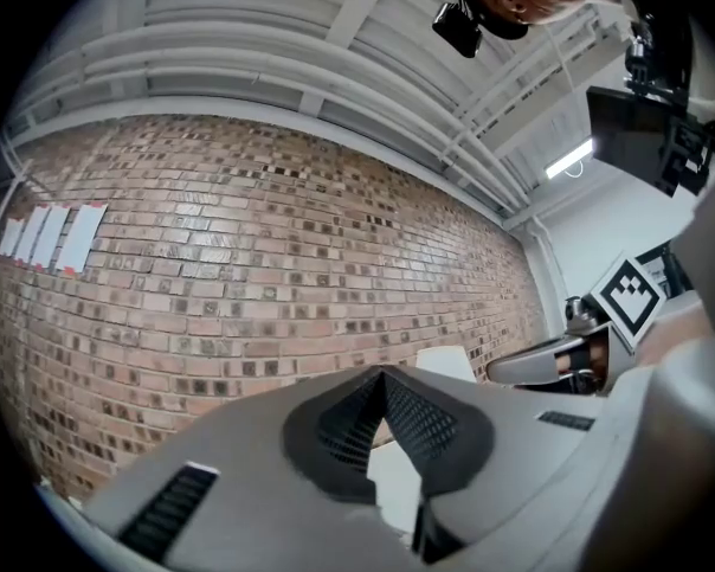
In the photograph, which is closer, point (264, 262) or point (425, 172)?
point (264, 262)

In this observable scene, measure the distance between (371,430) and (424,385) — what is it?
4.4cm

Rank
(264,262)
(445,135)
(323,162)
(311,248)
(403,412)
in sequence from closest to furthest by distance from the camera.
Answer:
1. (403,412)
2. (264,262)
3. (311,248)
4. (323,162)
5. (445,135)

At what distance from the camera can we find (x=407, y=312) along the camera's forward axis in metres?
0.786

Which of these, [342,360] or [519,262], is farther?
[519,262]

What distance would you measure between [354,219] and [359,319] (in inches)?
18.21

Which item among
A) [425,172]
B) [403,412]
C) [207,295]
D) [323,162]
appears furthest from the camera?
[425,172]

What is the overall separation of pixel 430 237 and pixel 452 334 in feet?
1.957

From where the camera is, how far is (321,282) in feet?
2.149

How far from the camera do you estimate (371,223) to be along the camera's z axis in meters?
0.848

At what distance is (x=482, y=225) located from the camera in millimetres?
1535

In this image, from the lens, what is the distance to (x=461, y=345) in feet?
2.869

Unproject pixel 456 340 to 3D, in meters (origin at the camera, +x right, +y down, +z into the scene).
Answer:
(0.533, 0.304, 0.869)

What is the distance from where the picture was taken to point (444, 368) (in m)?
0.415

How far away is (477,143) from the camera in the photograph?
982mm

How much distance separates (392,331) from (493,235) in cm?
177.6

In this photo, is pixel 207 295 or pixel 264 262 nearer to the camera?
pixel 207 295

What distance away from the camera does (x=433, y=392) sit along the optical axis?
0.065 metres

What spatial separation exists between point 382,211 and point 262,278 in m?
0.689

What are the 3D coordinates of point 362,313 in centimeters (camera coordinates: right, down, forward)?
(2.0, 10.7, 69.1)

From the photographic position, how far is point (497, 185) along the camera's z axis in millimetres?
1353

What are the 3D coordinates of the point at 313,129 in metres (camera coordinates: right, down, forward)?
(-0.300, -0.975, 0.883)

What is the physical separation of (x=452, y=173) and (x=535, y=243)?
6.597ft
